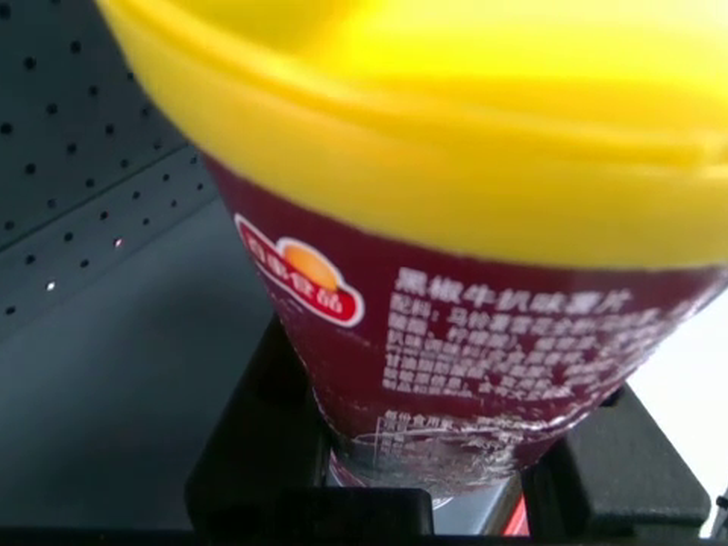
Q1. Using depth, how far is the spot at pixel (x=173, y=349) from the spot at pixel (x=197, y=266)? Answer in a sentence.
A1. The actual distance between the spot at pixel (x=173, y=349) and the spot at pixel (x=197, y=266) is close to 67 mm.

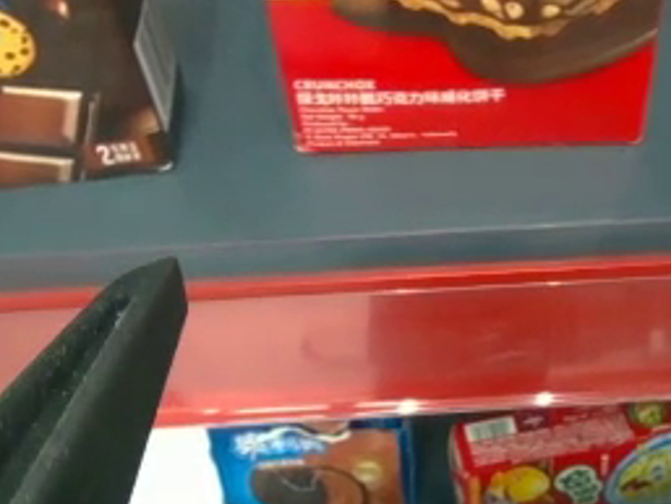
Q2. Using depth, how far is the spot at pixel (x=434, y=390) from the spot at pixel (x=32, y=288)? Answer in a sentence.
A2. The actual distance between the spot at pixel (x=434, y=390) and the spot at pixel (x=32, y=288) is close to 102 mm.

